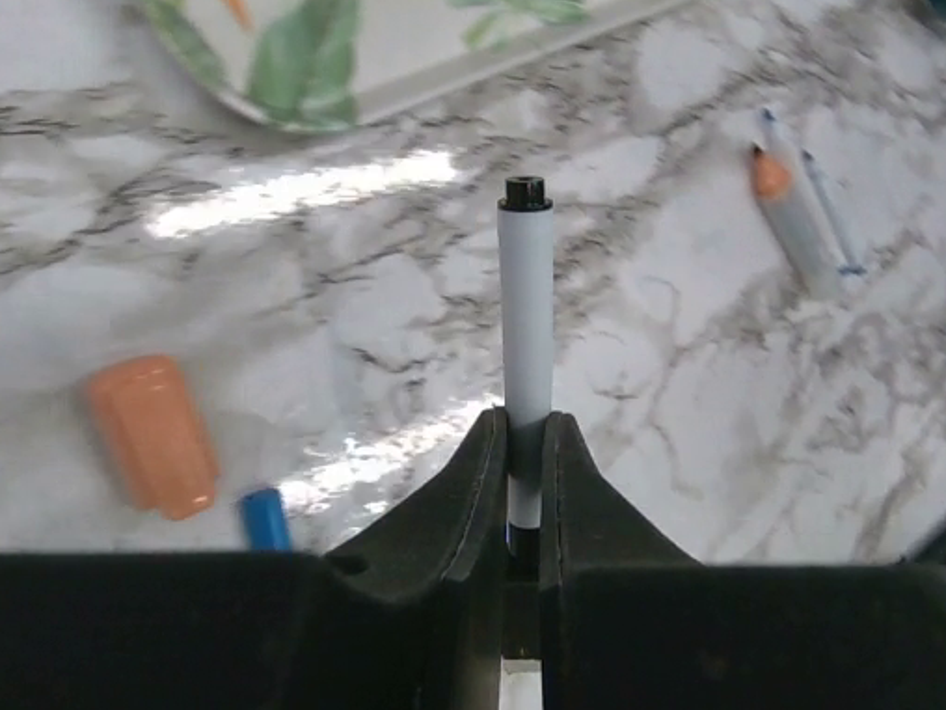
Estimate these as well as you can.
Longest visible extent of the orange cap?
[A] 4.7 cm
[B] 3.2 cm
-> A
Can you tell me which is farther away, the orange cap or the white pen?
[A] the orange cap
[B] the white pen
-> A
